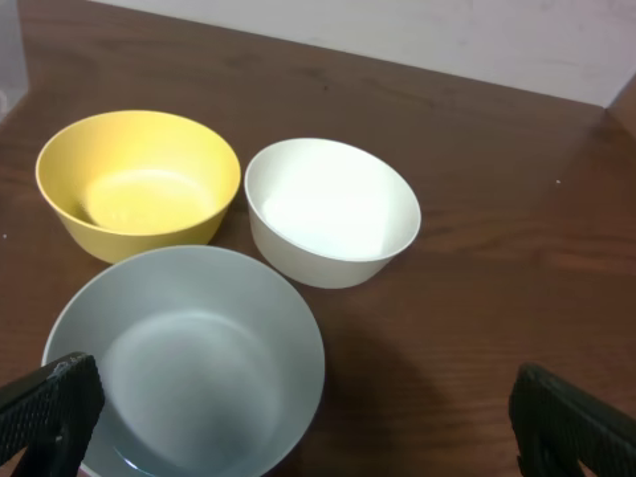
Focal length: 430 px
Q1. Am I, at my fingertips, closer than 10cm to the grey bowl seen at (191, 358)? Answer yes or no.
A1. No

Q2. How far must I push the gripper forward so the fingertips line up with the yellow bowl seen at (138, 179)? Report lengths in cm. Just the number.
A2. 23.2

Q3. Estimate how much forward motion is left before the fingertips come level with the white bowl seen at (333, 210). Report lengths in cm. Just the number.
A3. 24.5

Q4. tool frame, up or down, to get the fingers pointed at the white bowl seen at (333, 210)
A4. down

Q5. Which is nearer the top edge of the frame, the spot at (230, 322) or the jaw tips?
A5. The spot at (230, 322)

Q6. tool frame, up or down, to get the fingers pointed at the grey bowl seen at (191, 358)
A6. down

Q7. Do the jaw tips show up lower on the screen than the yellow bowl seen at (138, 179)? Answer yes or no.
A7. Yes

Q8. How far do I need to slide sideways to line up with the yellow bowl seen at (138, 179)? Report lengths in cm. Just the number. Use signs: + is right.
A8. -12.0

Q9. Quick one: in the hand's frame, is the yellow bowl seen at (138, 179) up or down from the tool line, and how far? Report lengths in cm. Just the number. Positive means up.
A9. -2.2

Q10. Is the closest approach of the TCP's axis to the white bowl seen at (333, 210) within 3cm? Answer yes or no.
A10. No

